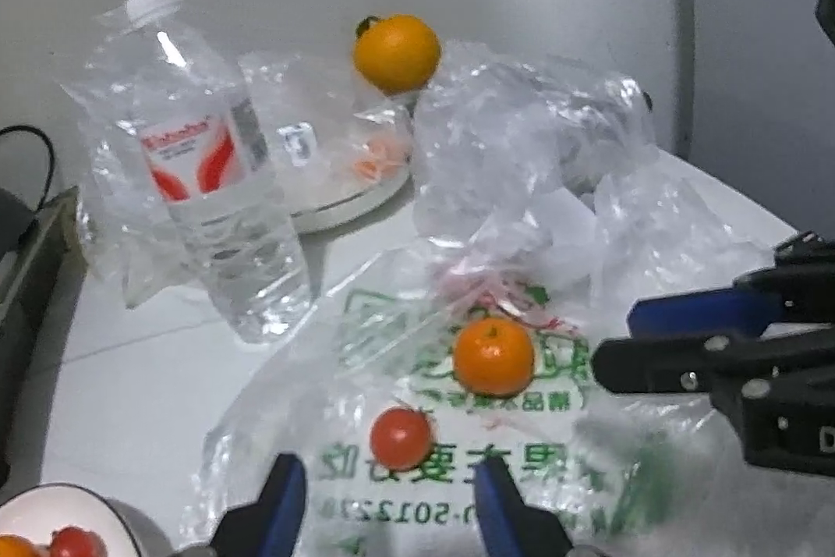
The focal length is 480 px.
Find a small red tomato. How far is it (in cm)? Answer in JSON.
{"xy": [399, 431], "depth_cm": 20.9}
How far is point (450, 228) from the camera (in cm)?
24.9
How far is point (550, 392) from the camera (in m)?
0.233
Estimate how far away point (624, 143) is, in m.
0.229
